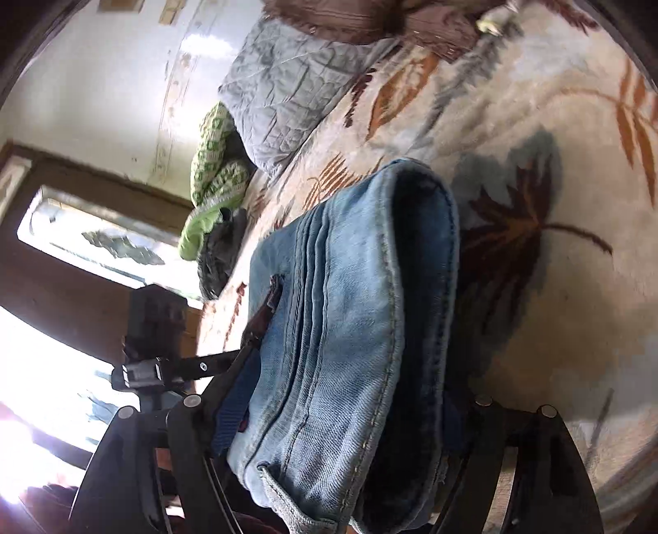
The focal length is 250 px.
Question: I'd like the distance from the camera to the surface at [510, 113].
Answer: 11.2 cm

Question: How far does the camera sit from the surface at [256, 244]?
Answer: 51.9 cm

Question: The surface at [332, 157] from the surface at [256, 244], distance?
Answer: 26.2 cm

Question: The surface at [332, 157] vs the surface at [191, 245]: is the first one farther from the camera? True or false?
Answer: False

Question: Find the distance between the surface at [291, 100] and the surface at [394, 133].
Answer: 28.9 cm

